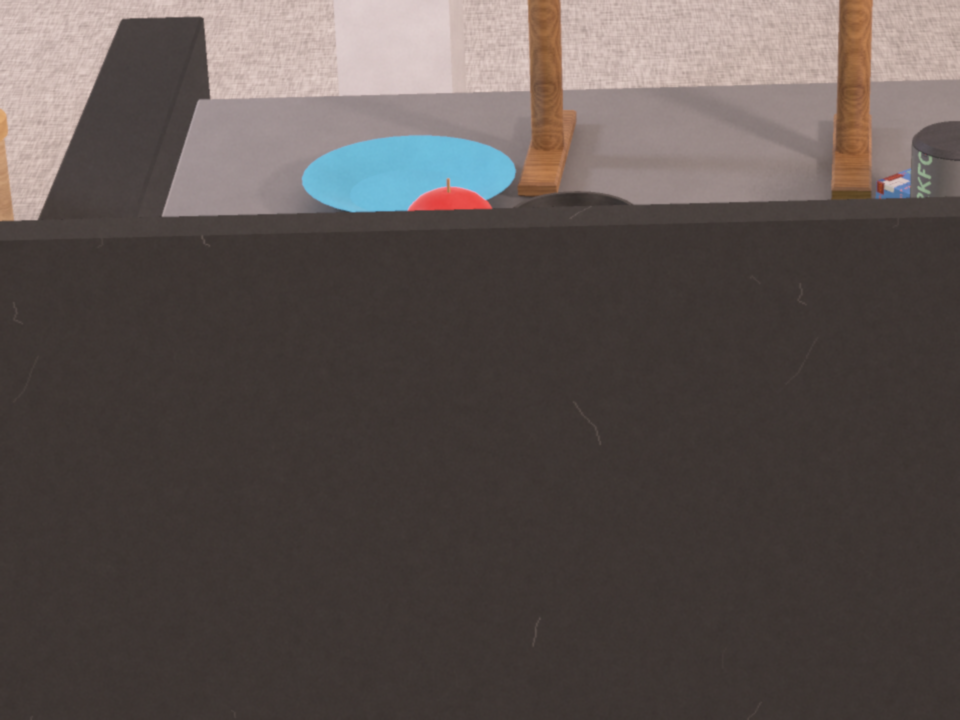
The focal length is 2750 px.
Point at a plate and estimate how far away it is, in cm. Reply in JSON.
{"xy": [404, 172], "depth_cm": 215.4}
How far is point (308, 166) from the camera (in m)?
2.133
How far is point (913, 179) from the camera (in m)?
1.865
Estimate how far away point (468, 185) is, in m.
2.125
